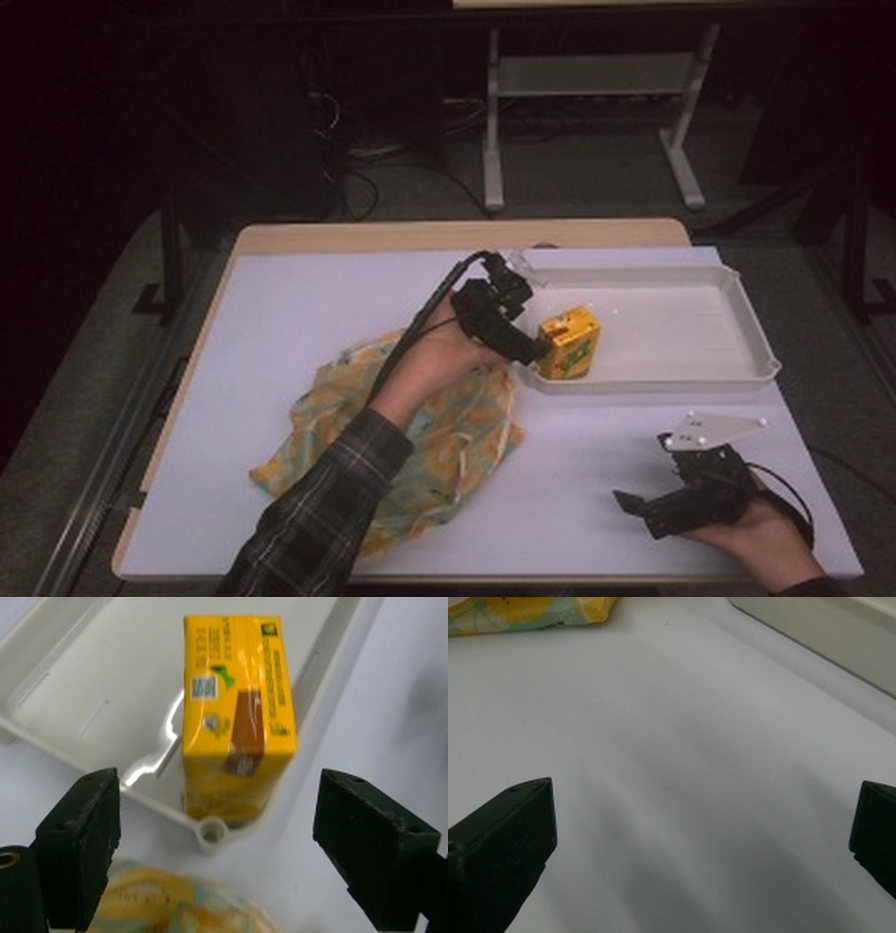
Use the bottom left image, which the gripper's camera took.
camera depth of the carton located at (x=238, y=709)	130 millimetres
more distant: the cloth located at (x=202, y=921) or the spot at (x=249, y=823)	The spot at (x=249, y=823)
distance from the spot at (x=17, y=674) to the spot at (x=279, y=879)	232 millimetres
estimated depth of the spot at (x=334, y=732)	253 millimetres
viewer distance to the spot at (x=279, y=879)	211 millimetres
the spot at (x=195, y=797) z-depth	162 millimetres
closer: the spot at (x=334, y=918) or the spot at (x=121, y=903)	The spot at (x=121, y=903)
